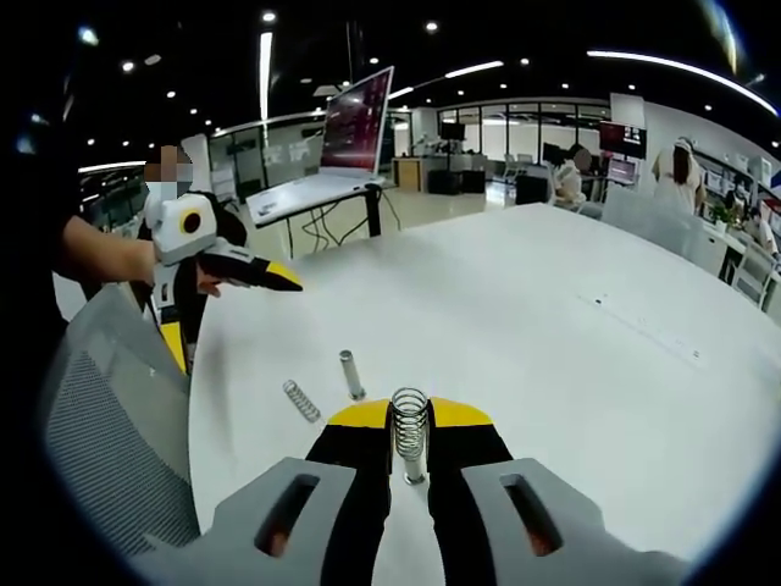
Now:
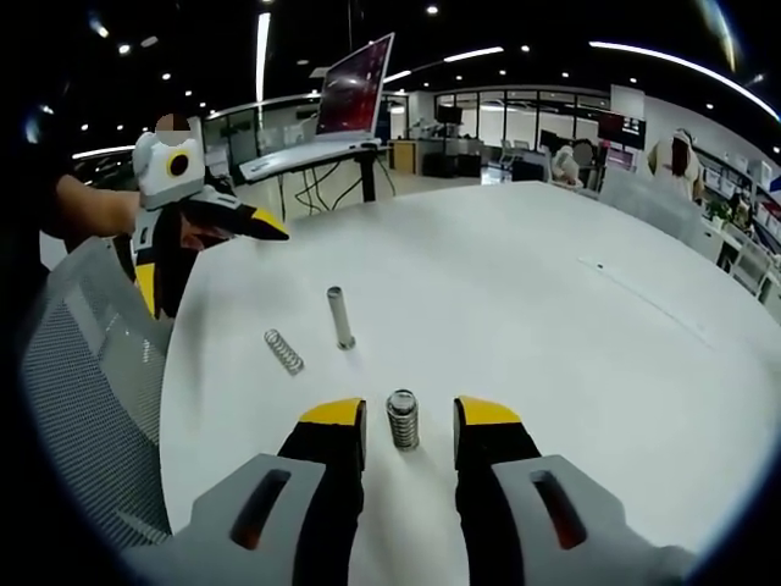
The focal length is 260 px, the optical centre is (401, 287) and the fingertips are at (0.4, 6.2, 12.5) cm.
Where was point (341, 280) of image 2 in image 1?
[351, 328]
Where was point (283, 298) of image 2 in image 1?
[298, 344]
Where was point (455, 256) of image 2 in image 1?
[457, 298]
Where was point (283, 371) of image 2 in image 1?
[302, 419]
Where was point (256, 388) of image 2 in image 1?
[280, 433]
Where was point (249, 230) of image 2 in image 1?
[264, 281]
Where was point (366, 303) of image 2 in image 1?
[375, 353]
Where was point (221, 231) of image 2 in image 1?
[237, 282]
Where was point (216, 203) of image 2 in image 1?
[230, 256]
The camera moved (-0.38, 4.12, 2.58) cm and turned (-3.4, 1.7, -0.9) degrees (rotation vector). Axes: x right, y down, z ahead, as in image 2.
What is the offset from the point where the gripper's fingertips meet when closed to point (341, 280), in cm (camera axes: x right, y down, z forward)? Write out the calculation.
Match in image 1: (351, 328)
Lens distortion: small
Without the rotation = (351, 328) rotated by (3.4, -1.7, 0.9) degrees = (343, 312)
Parallax in y = 312 − 280 = 32 px
Pixels from centre = 312 − 287 = 25 px
Depth = (focal length × move down − pixels from centre × move ahead) / parallax = (260 × 4.12 − 25 × 2.58) / 32 = (1071.2 − 64.5) / 32 = 1006.7 / 32 = 31.5 cm
Right of the camera ≈ -7.5 cm
Down from the camera ≈ -0.9 cm
Offset = (right, down, depth) − fingertips = (-7.5, -0.9, 31.5) − (0.4, 6.2, 12.5) = (-7.9, -7.1, 19.0) cm
Between the fingers? no
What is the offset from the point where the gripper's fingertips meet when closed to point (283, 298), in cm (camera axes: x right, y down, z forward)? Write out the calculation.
Match in image 1: (298, 344)
Lens distortion: too large to triangulate
Depth ≈ 28.6 cm
Right of the camera ≈ -13.9 cm
Down from the camera ≈ 1.3 cm
Offset = (right, down, depth) − fingertips = (-13.9, 1.3, 28.6) − (0.4, 6.2, 12.5) = (-14.3, -4.9, 16.1) cm
Between the fingers? no
